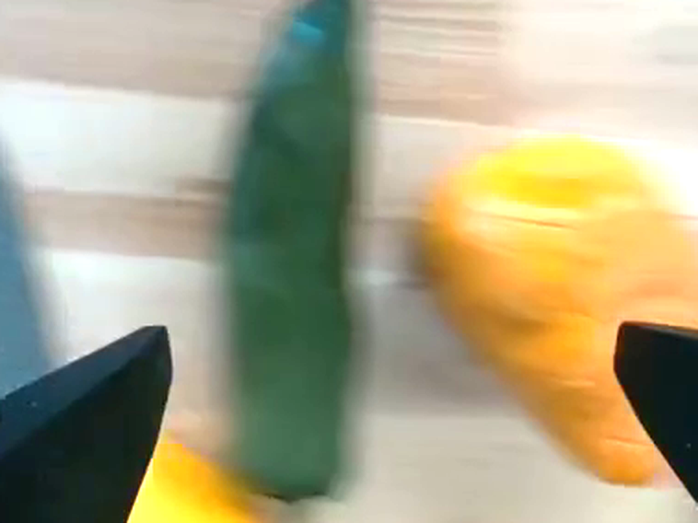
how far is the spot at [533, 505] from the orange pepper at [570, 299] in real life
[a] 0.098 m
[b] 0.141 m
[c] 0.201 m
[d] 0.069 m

[a] 0.098 m

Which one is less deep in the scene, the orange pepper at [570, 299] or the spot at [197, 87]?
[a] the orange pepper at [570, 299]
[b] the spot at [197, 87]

[a] the orange pepper at [570, 299]

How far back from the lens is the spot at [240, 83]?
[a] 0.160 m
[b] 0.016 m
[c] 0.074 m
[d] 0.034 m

[a] 0.160 m

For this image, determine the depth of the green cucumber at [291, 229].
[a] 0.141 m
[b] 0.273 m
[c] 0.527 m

[a] 0.141 m

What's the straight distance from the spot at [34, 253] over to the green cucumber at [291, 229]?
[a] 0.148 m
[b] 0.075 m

[b] 0.075 m

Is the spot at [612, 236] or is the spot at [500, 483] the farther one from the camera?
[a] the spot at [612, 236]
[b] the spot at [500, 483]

[b] the spot at [500, 483]

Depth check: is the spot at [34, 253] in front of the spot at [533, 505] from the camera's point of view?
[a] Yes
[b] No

[a] Yes

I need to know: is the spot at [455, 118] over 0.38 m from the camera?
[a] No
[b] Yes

[a] No

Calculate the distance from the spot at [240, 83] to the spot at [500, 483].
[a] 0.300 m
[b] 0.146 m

[b] 0.146 m

